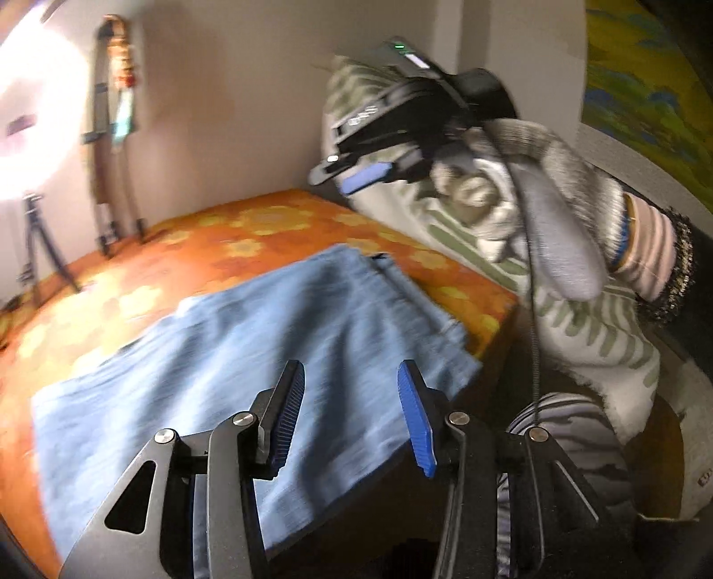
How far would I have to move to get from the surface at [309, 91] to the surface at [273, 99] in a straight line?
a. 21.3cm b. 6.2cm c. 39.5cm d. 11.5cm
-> d
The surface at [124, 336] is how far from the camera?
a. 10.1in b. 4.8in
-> a
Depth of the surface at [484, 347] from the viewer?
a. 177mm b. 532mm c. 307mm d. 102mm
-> c
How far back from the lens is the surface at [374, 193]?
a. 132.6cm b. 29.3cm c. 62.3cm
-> c
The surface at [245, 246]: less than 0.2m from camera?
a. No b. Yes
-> a
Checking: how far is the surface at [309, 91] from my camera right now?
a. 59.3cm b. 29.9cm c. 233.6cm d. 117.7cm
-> a
